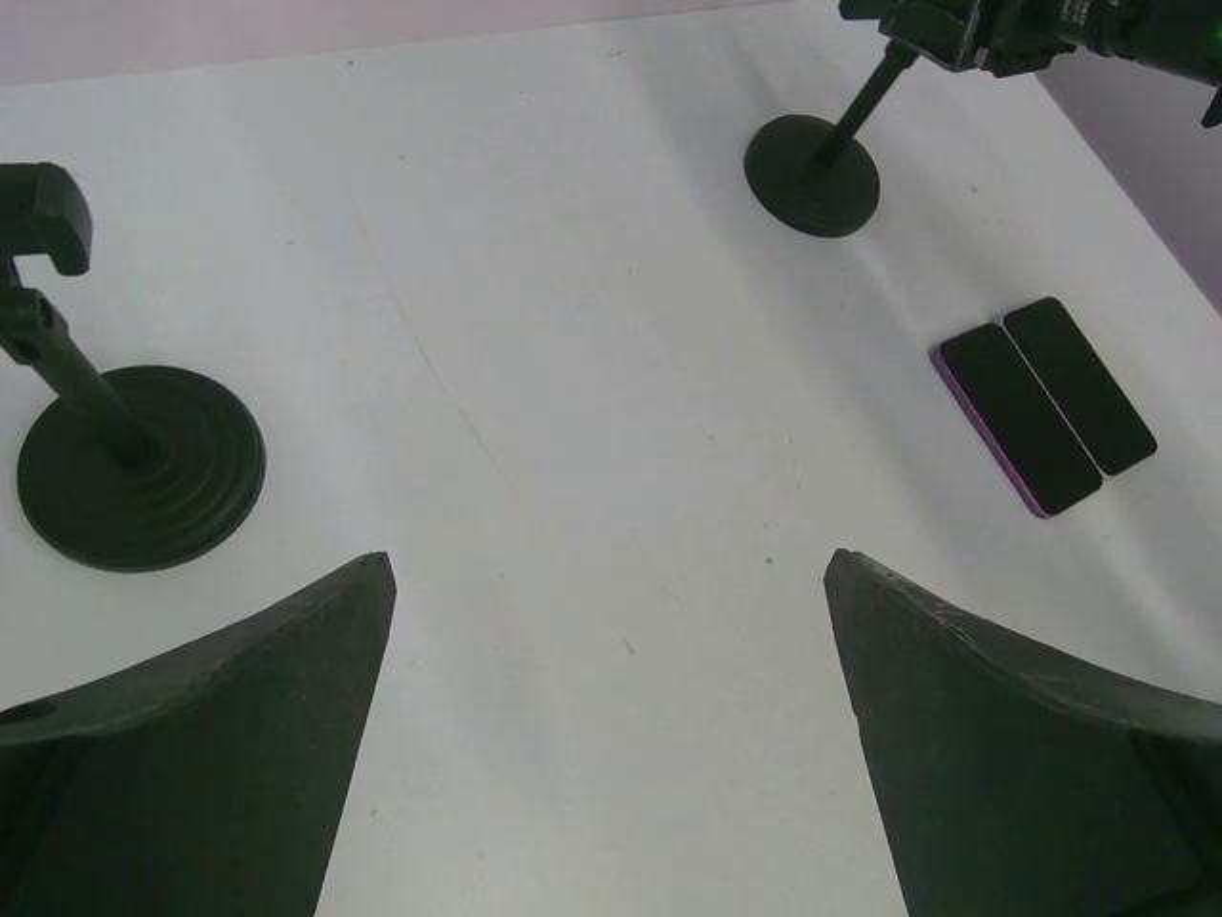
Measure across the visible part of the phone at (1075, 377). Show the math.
True size ≈ 14.2 cm
Edge pixels: (1028, 308), (1135, 464)
Size in the image = sqrt((1135 - 1028)^2 + (464 - 308)^2) = 189 px
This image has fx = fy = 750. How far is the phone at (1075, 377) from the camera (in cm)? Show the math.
Distance from the camera = focal length * true size / size in the image = 750 * 14.2 / 189 = 56.3 cm
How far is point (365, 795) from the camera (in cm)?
36.0
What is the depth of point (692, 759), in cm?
40.3
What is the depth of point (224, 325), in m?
0.433
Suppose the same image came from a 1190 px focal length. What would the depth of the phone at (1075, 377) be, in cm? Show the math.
Distance from the camera = focal length * true size / size in the image = 1190 * 14.2 / 189 = 89.4 cm
